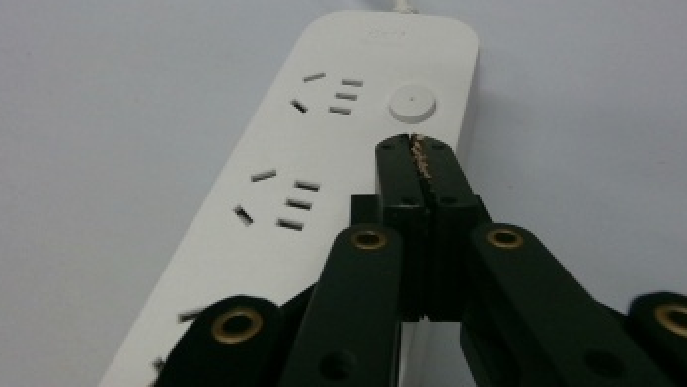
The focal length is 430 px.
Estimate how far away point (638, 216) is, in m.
0.136
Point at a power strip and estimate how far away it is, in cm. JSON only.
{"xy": [372, 83], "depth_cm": 14.2}
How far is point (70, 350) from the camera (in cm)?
13.4
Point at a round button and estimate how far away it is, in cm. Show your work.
Position in the image: (411, 101)
Edge pixels: (389, 104), (435, 104)
Size in the image = 435 - 389 = 46 px
True size: about 1.4 cm
Distance = focal length * true size / size in the image = 430 * 1.4 / 46 = 13.1 cm
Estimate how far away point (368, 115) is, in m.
0.134
